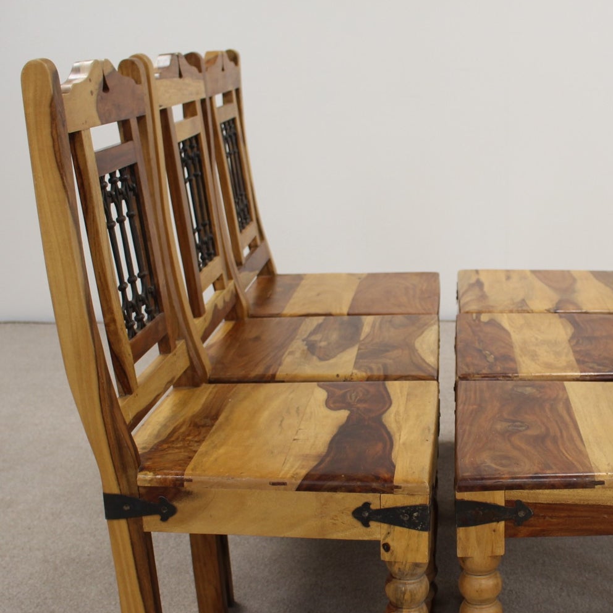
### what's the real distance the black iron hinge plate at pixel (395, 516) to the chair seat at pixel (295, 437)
0.22 metres

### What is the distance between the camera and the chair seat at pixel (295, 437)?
2.13 metres

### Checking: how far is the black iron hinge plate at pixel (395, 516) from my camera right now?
2.02 metres

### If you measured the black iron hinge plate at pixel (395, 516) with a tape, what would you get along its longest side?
0.11 metres

